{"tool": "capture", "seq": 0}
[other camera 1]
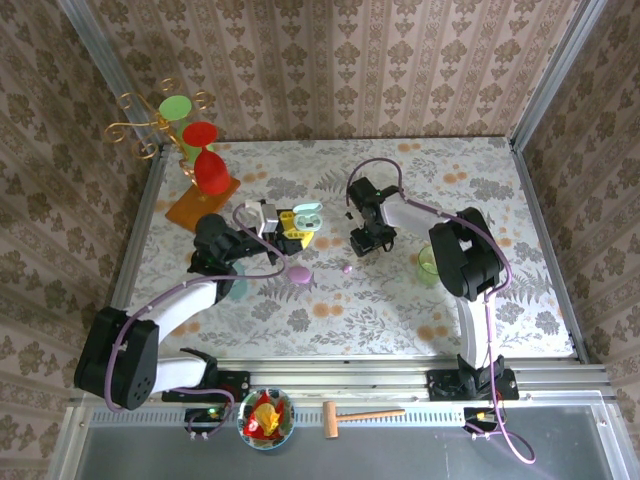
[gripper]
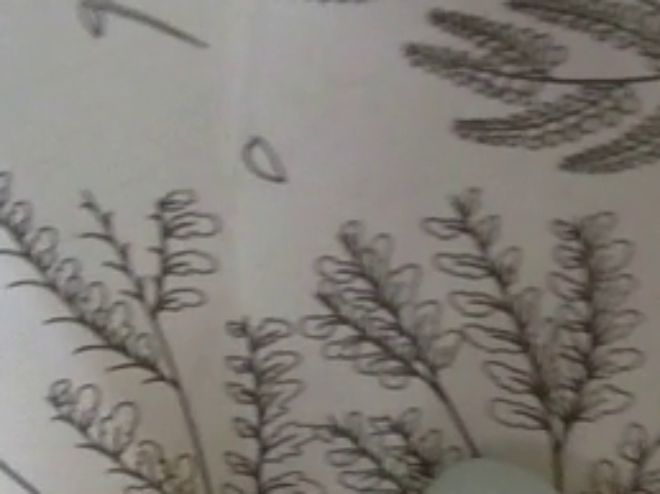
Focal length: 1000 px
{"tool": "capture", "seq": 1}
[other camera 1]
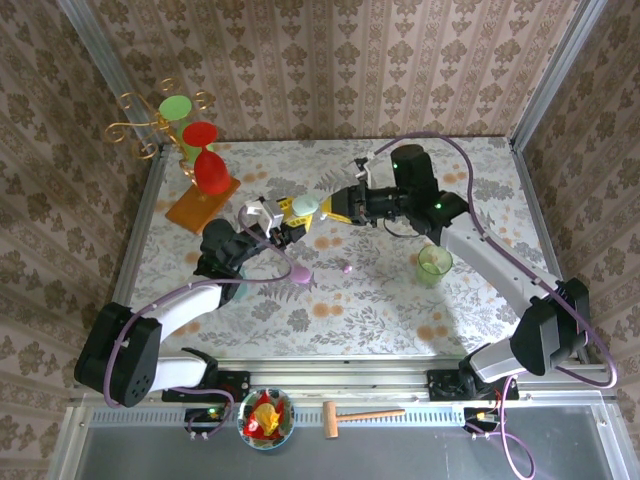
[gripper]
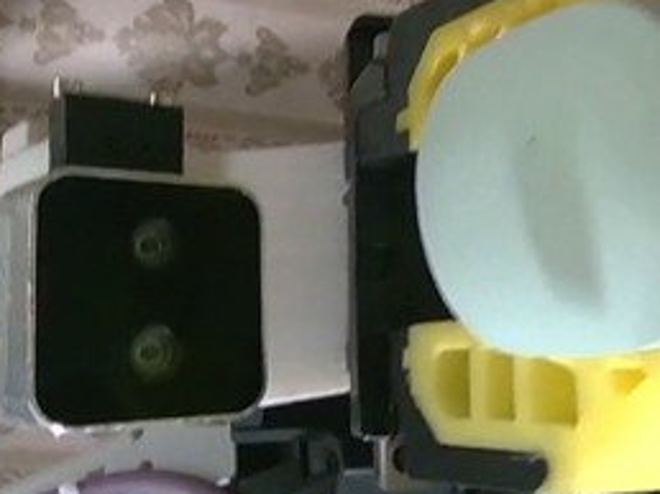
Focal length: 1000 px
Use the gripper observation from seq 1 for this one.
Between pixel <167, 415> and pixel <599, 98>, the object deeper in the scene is pixel <167, 415>.
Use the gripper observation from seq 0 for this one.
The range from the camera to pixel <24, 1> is 8.2 centimeters.
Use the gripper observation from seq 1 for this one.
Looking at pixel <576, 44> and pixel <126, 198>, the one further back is pixel <126, 198>.
